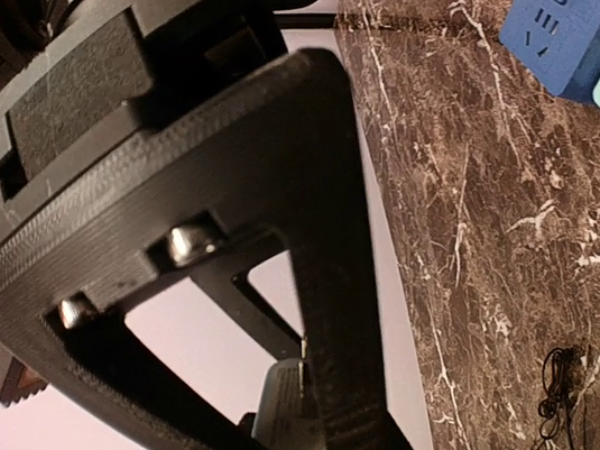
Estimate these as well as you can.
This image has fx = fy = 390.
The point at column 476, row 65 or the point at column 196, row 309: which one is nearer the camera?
The point at column 476, row 65.
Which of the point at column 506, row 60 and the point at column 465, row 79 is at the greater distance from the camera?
The point at column 465, row 79.
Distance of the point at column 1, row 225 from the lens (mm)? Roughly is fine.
43 millimetres.
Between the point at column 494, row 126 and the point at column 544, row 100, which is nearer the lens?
The point at column 544, row 100.
